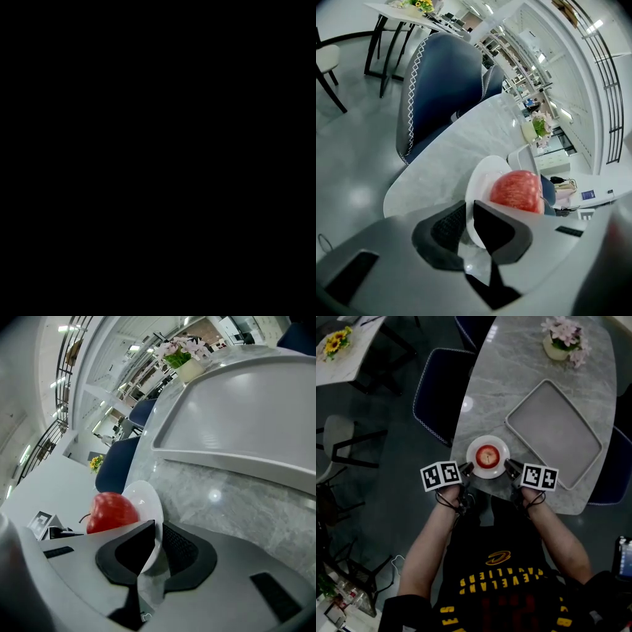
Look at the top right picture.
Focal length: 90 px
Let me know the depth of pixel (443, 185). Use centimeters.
12 cm
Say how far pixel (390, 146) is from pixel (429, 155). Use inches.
37 in
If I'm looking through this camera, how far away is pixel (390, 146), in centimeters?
71 cm
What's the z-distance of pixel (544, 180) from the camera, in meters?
0.89 m
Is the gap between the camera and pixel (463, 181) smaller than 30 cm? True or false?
true
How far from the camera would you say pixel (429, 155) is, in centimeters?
12 cm
